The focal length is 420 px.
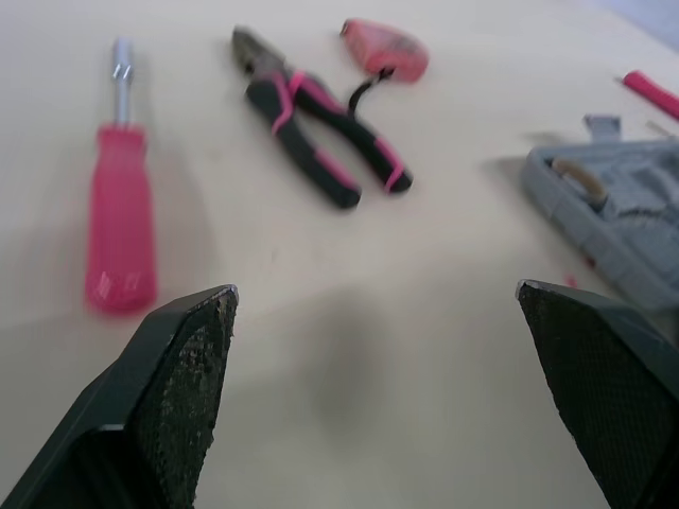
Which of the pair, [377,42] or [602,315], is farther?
[377,42]

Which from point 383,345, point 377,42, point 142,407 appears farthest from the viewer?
point 377,42

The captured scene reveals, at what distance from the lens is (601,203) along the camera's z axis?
24.3 centimetres

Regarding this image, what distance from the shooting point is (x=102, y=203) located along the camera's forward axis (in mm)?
138

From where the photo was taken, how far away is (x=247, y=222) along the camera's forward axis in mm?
173

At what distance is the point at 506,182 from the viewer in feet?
0.84

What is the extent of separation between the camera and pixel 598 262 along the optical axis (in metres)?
0.22

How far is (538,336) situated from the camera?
0.10 m

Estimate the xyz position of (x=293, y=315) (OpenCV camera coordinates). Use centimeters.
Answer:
(-1.8, 2.1, 15.1)

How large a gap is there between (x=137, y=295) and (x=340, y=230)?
9.1 centimetres

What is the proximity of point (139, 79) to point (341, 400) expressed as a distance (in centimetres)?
18.7

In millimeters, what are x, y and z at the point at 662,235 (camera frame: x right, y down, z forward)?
(192, -13, 249)

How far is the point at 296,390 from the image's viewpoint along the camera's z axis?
0.430 feet

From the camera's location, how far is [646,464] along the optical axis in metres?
0.06

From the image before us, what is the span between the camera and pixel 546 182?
0.791 ft

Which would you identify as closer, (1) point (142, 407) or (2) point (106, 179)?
(1) point (142, 407)

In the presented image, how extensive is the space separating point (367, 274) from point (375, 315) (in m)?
0.02

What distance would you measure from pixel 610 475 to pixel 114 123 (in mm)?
209

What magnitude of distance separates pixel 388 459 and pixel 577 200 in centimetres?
18.1

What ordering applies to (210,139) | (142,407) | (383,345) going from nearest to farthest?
(142,407)
(383,345)
(210,139)

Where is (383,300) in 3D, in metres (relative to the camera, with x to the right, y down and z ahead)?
(0.016, 0.018, 0.168)

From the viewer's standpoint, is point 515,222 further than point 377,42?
No

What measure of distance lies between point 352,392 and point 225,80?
18.9cm
